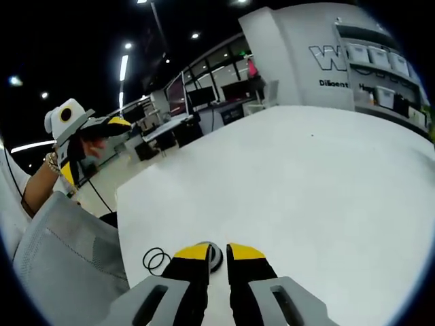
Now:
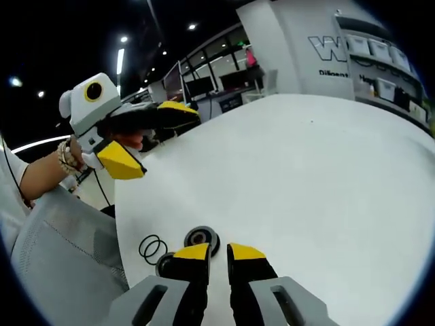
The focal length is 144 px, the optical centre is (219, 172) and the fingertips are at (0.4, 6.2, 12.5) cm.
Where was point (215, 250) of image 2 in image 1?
[218, 265]
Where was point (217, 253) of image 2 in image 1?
[220, 267]
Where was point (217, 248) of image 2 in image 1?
[220, 263]
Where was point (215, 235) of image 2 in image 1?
[218, 250]
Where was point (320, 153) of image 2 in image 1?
[320, 167]
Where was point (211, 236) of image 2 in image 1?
[215, 251]
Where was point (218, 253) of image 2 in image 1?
[221, 267]
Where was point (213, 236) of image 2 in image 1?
[216, 252]
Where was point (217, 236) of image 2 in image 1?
[220, 251]
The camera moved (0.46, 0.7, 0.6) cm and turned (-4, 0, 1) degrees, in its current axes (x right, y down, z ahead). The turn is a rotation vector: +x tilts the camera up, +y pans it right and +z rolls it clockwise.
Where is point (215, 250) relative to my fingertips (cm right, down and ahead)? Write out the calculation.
Match in image 1: (218, 265)
Lens distortion: too large to triangulate
Estimated depth ≈ 14.6 cm
Right of the camera ≈ -0.5 cm
Down from the camera ≈ 8.8 cm
From the fingertips = (right, down, depth) − fingertips = (-0.5, 8.8, 14.6) − (0.4, 6.2, 12.5) = (-0.9, 2.6, 2.1) cm
Between the fingers? no
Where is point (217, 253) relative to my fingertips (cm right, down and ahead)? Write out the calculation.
Match in image 1: (220, 267)
Lens distortion: too large to triangulate
Estimated depth ≈ 15.3 cm
Right of the camera ≈ -0.3 cm
Down from the camera ≈ 9.7 cm
From the fingertips = (right, down, depth) − fingertips = (-0.3, 9.7, 15.3) − (0.4, 6.2, 12.5) = (-0.7, 3.5, 2.8) cm
Between the fingers? no
